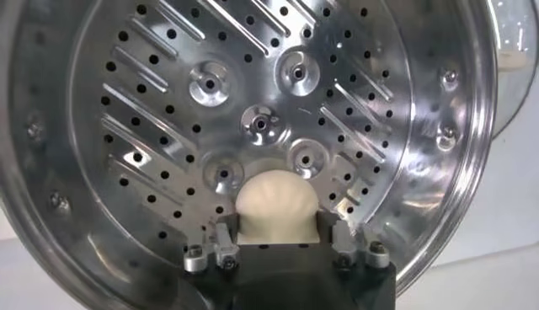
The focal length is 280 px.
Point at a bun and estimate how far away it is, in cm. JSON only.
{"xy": [274, 198], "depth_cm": 23.0}
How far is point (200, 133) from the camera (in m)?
0.221
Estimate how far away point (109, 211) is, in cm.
20.6
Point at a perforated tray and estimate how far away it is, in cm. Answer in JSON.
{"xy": [168, 126], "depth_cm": 21.5}
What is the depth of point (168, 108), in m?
0.213
